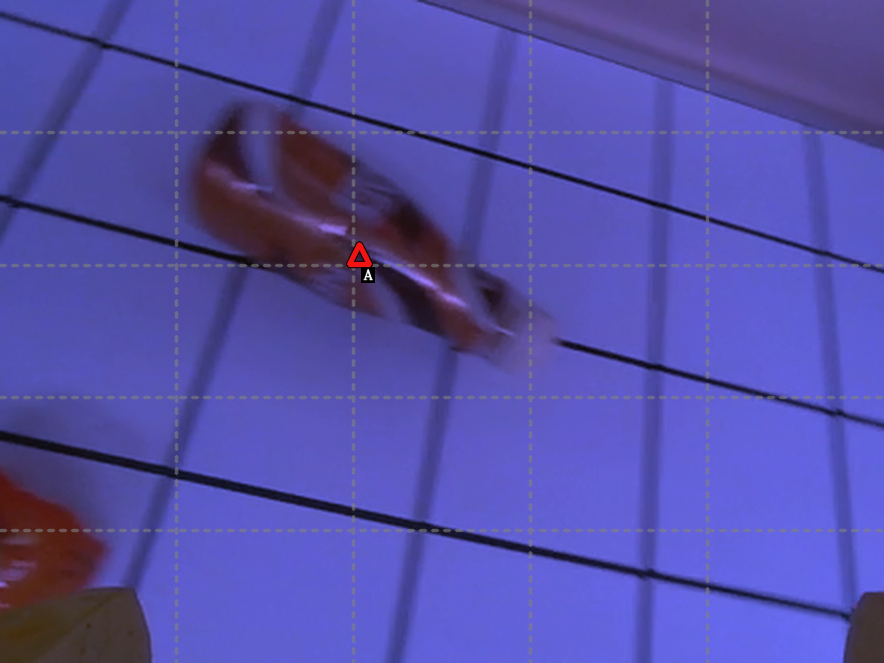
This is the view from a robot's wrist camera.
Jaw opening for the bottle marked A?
Close to 53 millimetres.
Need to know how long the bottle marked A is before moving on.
It comes to about 162 millimetres.
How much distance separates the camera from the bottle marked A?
Its depth is about 318 millimetres.
